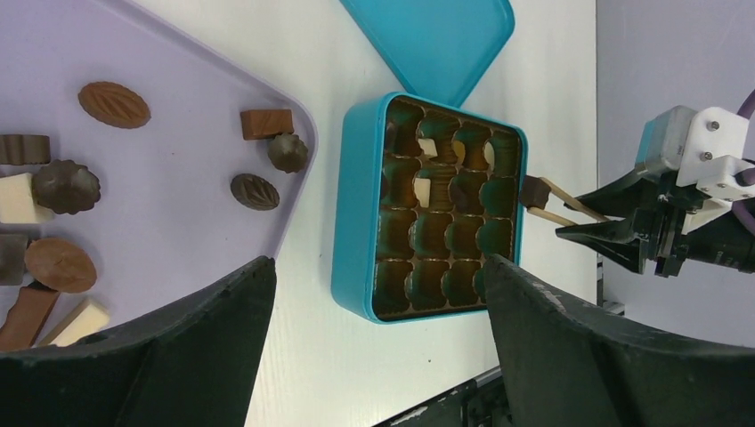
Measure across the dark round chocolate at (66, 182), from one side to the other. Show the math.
Physical size ~ 2.9 cm
Opposite edges: (66, 160), (66, 213)
Apparent size = 213 - 160 = 53 px
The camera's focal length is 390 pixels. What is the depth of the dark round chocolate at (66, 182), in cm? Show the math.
Depth = focal length * physical size / apparent size = 390 * 2.9 / 53 = 21.3 cm
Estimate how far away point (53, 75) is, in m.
0.22
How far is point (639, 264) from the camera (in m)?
0.32
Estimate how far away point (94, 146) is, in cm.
23.2
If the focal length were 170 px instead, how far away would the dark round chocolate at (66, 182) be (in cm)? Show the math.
Depth = focal length * physical size / apparent size = 170 * 2.9 / 53 = 9.3 cm
